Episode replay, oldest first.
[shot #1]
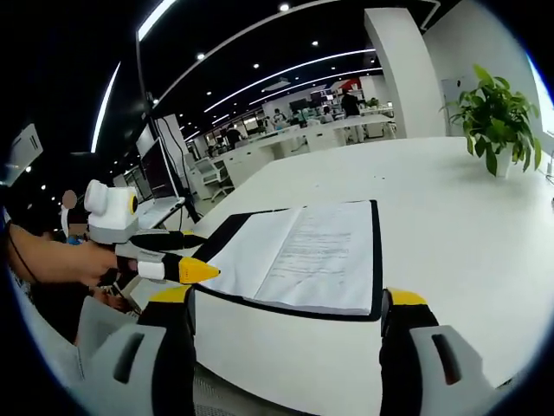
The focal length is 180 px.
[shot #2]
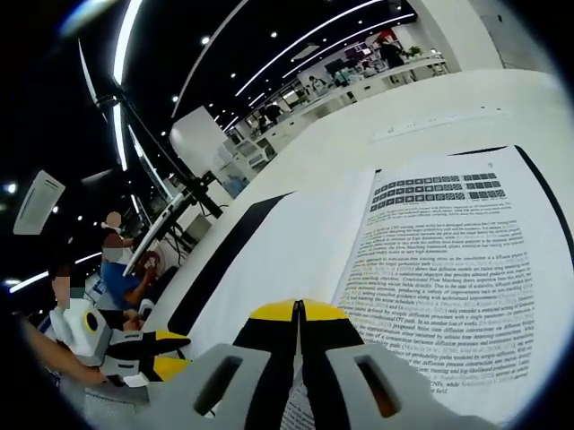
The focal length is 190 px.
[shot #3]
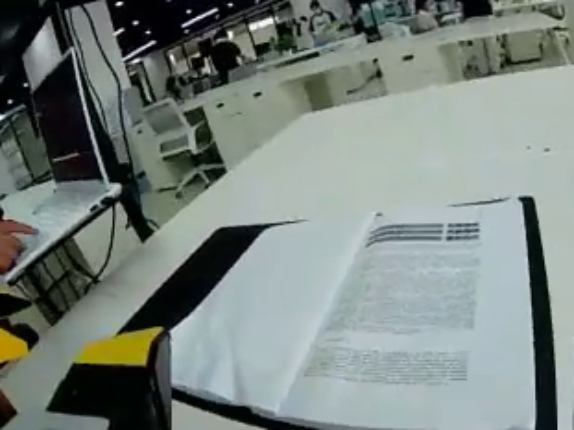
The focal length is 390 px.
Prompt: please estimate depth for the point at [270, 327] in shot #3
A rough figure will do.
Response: 376 mm.

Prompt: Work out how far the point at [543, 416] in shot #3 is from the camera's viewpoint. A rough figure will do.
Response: I'd estimate 186 mm.

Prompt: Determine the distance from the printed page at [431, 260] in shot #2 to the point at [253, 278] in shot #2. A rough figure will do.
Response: My estimate is 173 mm.

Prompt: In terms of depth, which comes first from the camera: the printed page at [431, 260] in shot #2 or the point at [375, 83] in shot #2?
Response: The printed page at [431, 260] in shot #2 is the nearer one.

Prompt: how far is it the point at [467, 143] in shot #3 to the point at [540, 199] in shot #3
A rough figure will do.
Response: It comes to 249 mm.

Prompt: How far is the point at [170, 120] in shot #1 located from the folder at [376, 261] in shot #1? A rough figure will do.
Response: approx 5421 mm

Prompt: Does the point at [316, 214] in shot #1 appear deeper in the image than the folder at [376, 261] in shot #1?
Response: Yes.

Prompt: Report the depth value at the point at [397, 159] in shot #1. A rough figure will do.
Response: It's about 615 mm away.

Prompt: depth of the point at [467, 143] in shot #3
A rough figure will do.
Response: Somewhere near 609 mm.

